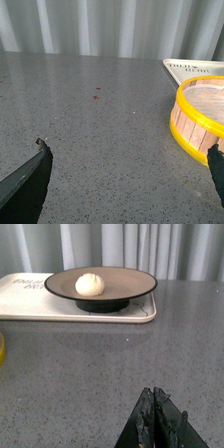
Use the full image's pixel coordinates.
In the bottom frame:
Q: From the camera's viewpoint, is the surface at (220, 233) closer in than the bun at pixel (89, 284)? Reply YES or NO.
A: NO
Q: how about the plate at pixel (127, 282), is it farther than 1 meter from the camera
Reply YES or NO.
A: NO
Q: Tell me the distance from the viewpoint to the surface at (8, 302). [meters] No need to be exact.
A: The depth is 0.55 meters.
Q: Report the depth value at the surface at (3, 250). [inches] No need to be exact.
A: I'd say 29 inches.
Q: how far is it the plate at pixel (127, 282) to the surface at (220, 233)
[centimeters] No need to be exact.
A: Close to 31 centimeters.
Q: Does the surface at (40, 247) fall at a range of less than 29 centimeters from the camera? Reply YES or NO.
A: NO
